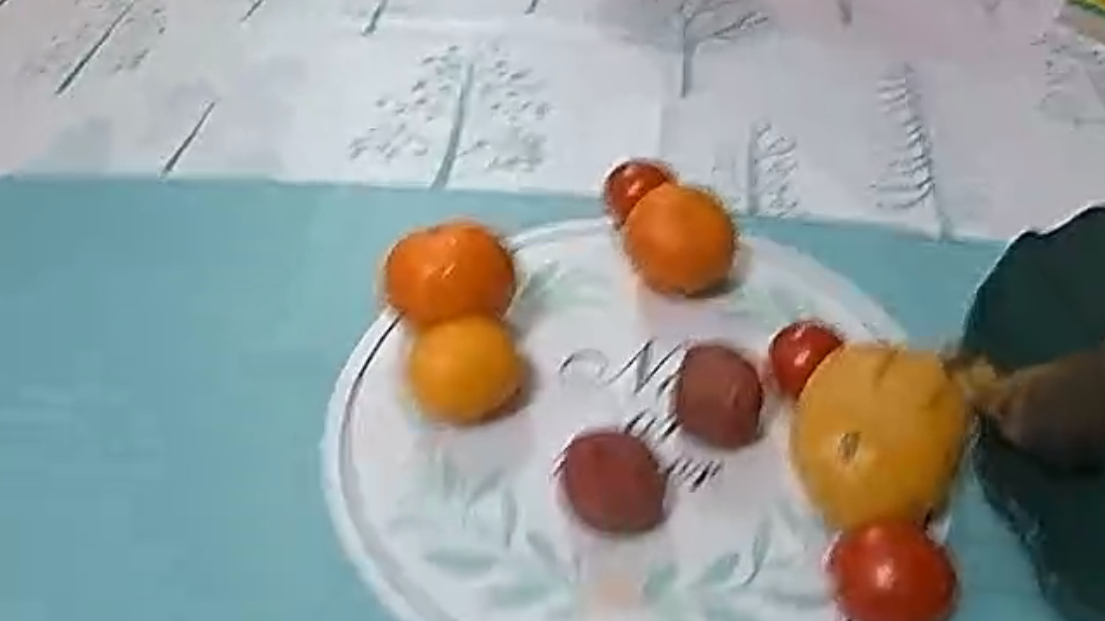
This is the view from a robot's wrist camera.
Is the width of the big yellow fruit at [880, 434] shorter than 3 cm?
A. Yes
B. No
B

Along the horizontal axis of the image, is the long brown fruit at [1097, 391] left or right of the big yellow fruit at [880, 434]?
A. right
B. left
A

